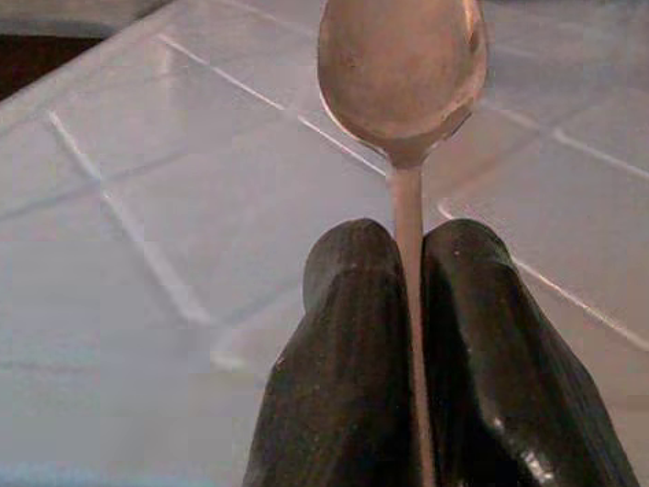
Of the two, the surface at (x=367, y=80) and the surface at (x=88, y=162), the one nearest the camera is the surface at (x=367, y=80).
Of the two, the surface at (x=220, y=303) and the metal spoon at (x=402, y=33), the one nearest the camera is the metal spoon at (x=402, y=33).
Of the two, the surface at (x=424, y=261) and the surface at (x=452, y=172), the one nearest the camera is the surface at (x=424, y=261).
Of the two, the surface at (x=224, y=210) and the surface at (x=397, y=144), the one nearest the camera is the surface at (x=397, y=144).
